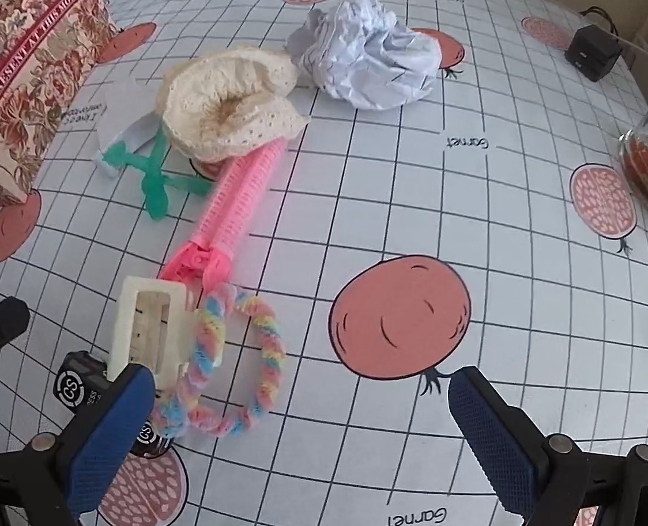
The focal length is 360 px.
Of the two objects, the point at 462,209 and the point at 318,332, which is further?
the point at 462,209

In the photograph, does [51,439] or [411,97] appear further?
[411,97]

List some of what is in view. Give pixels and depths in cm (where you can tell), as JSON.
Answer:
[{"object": "teal clip", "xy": [154, 174], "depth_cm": 17.4}, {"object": "rainbow braided hair tie", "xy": [235, 364]}, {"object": "black toy car", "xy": [79, 384], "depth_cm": 13.2}, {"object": "pink comb-like clip", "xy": [235, 197], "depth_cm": 17.0}, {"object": "black plug", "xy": [592, 53]}]

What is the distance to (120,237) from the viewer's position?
0.191 metres

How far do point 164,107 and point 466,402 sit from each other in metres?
0.187

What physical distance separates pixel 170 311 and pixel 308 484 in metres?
0.103

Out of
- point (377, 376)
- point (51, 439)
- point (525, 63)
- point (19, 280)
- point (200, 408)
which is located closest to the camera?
point (51, 439)

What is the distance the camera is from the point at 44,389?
0.157 meters

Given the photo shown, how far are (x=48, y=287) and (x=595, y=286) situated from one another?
349 millimetres

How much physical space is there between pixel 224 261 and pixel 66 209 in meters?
0.146

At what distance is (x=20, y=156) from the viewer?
19.1 cm

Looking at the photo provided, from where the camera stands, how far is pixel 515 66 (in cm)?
23.8

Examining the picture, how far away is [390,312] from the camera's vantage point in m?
0.172

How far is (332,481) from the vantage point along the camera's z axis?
0.473 feet

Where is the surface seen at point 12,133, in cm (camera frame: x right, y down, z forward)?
(-23.4, -10.0, 17.7)

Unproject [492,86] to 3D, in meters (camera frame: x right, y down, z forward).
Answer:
(0.133, -0.136, 0.228)

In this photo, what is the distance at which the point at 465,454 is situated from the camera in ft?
0.478

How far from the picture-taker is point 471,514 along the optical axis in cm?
13.4
